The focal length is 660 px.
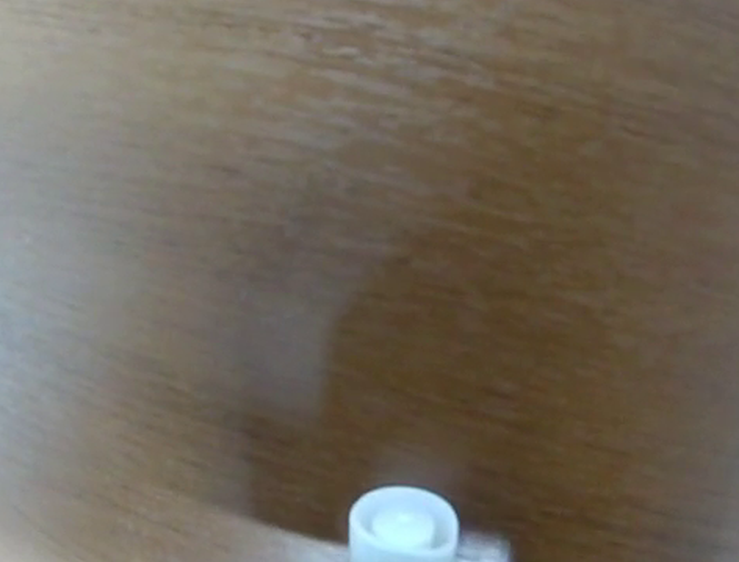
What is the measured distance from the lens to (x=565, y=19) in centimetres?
7.6

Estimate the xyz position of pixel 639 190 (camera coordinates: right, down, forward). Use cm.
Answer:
(3.4, -1.1, 7.9)

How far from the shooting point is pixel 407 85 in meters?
0.083

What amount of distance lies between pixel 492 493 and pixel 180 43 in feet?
0.266

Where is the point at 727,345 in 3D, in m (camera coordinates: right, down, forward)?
(0.049, 0.009, 0.081)

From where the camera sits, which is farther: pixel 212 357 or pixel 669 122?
pixel 212 357

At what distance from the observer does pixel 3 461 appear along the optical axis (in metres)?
0.123

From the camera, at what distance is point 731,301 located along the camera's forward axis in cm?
8.0

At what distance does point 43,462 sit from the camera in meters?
0.119

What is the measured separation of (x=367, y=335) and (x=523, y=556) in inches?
1.75

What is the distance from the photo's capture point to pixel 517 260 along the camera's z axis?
0.085m

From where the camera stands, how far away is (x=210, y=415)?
10.4 cm

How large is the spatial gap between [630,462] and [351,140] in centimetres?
6.1

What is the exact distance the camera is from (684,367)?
84mm

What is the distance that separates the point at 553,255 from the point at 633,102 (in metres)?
0.023

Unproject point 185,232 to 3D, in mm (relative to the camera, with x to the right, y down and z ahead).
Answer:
(-28, -7, 96)

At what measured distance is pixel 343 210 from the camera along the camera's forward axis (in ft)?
0.293

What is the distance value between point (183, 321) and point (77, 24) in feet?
0.167

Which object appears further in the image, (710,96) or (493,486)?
(493,486)

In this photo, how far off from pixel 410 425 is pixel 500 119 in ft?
0.148
